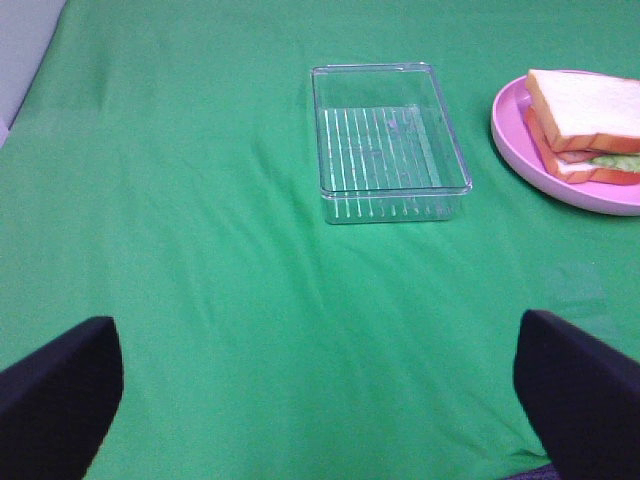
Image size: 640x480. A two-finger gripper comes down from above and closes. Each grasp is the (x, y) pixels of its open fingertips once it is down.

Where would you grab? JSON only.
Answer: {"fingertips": [[421, 142], [461, 142]]}

